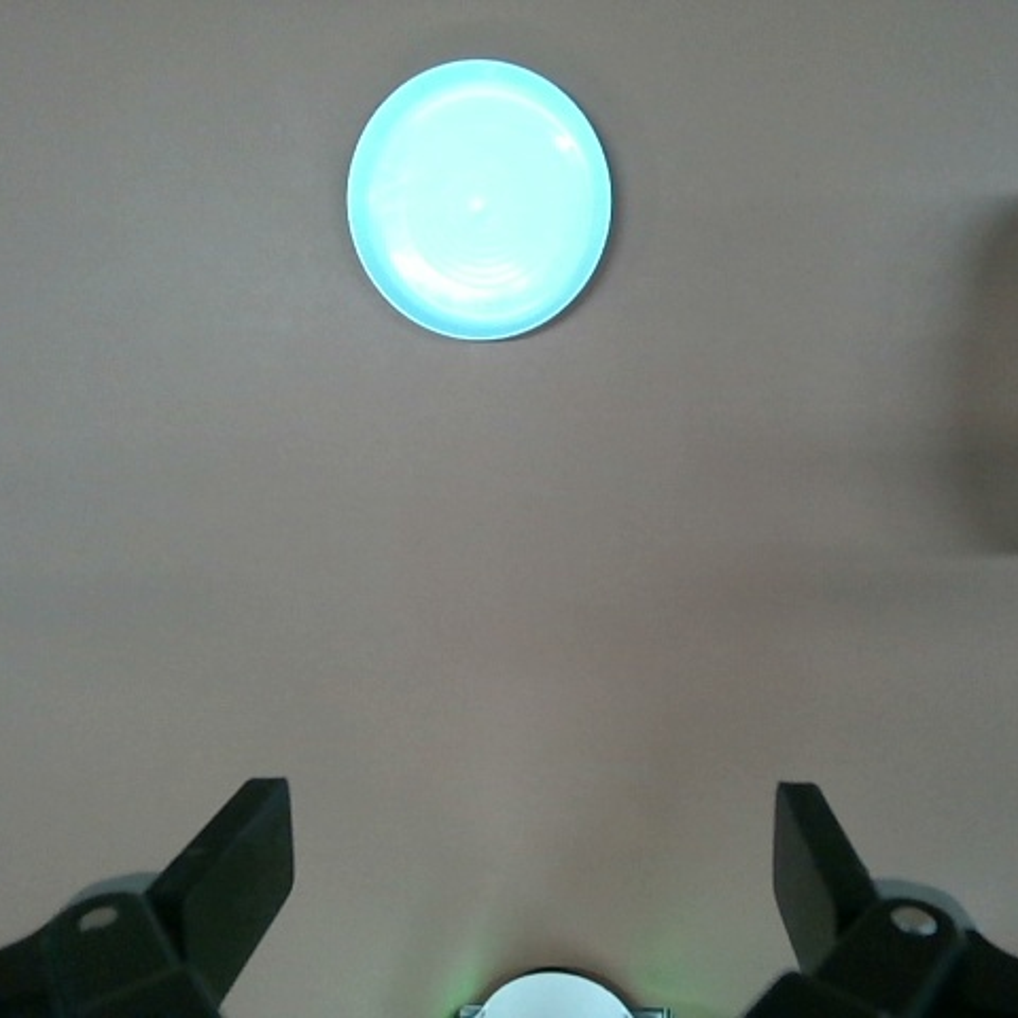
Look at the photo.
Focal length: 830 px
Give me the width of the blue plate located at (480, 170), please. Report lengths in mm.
About 186 mm.

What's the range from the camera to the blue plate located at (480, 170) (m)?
About 0.576 m.

